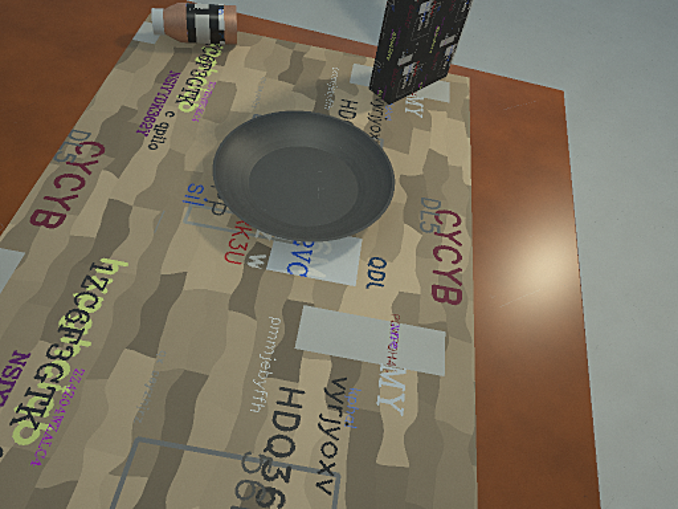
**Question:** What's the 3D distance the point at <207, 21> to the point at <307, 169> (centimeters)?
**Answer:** 24.0 cm

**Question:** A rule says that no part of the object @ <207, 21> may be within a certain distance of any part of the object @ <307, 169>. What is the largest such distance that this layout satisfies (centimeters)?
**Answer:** 14.8 cm

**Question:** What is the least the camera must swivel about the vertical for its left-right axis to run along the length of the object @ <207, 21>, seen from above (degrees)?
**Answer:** 8 degrees

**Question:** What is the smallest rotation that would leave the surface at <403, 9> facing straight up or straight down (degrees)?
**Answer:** 90 degrees

